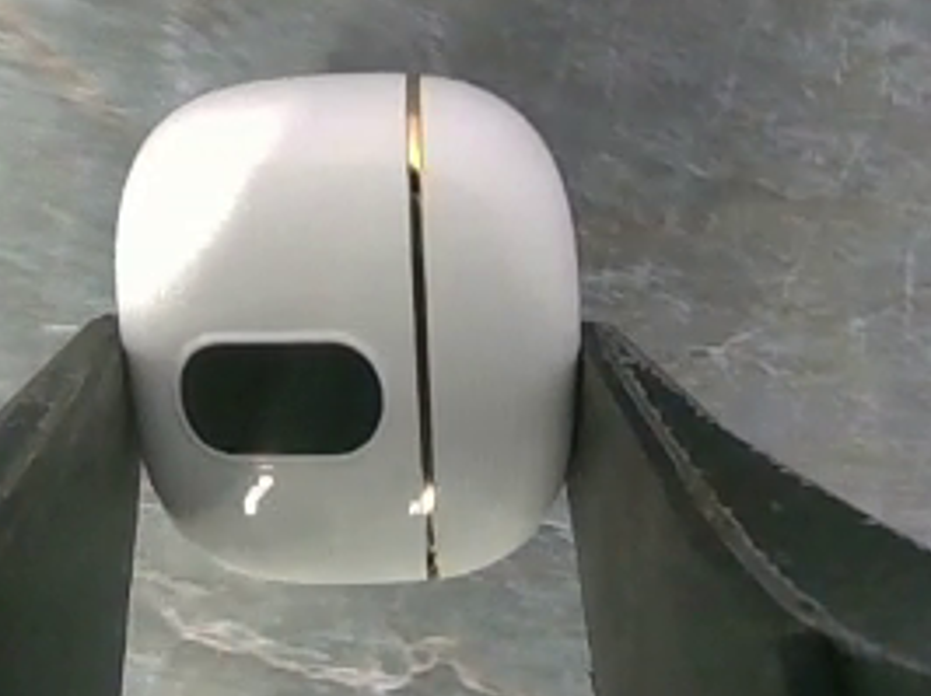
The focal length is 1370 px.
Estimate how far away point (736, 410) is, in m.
0.18
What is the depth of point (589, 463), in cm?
13.0
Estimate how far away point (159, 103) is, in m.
0.17
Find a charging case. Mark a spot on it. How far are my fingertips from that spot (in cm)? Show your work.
Where the fingertips would meet: at (361, 358), depth ≈ 14.9 cm
Charging case: at (341, 250), depth ≈ 12.3 cm
Forward = object depth - fingertip depth = 12.3 - 14.9 = -2.6 cm
Right of the fingertips ≈ -0.1 cm
Down from the fingertips ≈ -1.3 cm
Straight-line distance = √(forward² + right² + down²) = √((-2.6)² + (-0.1)² + (-1.3)²) = 2.9 cm
